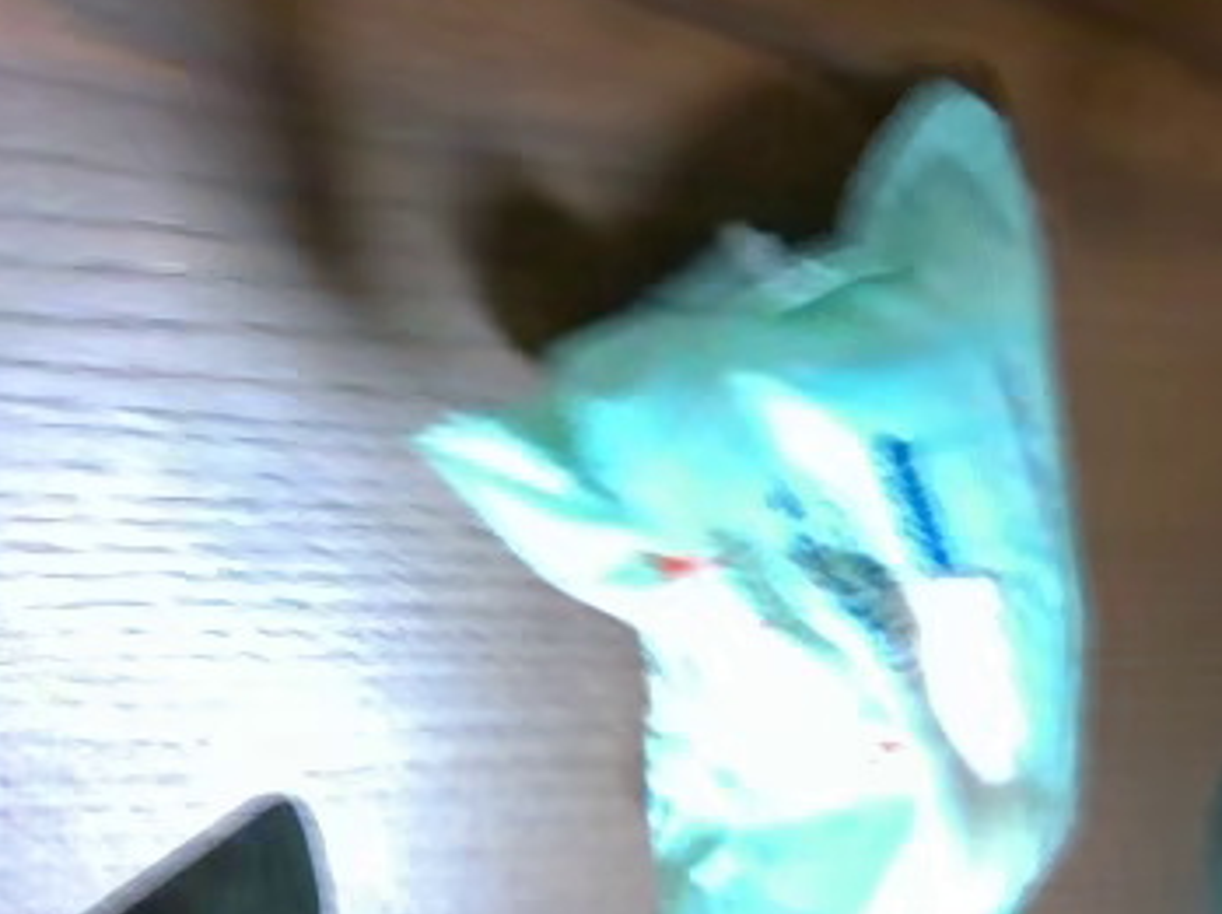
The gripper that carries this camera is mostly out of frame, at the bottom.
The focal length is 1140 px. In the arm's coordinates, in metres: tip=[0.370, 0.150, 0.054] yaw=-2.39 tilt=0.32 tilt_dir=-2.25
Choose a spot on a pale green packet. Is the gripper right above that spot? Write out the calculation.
Pale green packet: pixel (772, 478)
Spot straight below the gripper: (586, 556)
Gap right in the image ≈ 0.013 m
Gap up in the image ≈ 0.023 m
Image right, in the arm's axes = (cos(yaw), sin(yaw)) = (cos(-2.39), sin(-2.39)) = (-0.731, -0.683)
Image up, in the arm's axes = (-sin(yaw), cos(yaw)) = (0.683, -0.731)
Move = gap right * image right + gap up * image up = 0.013 * (-0.731, -0.683) + 0.023 * (0.683, -0.731) = (0.006, -0.026) m
Target = tip + move = (0.370, 0.150) + (0.006, -0.026) = (0.376, 0.124) m
Distance to move = sqrt(0.006^2 + (-0.026)^2) = 0.027 m
Lined up (within 0.02 m)? 0.027 >= 0.02, so no
